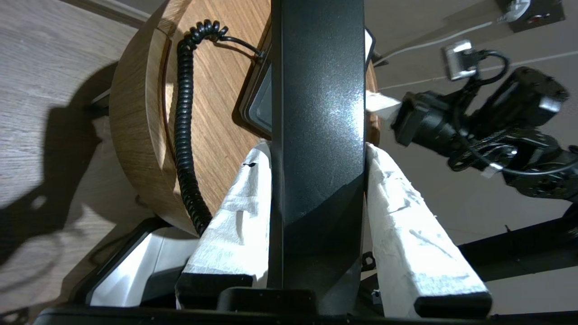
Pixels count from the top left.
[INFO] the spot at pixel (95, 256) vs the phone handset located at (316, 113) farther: The spot at pixel (95, 256).
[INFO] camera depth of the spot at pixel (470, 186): 90 centimetres.
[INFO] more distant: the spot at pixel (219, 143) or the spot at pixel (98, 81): The spot at pixel (98, 81).
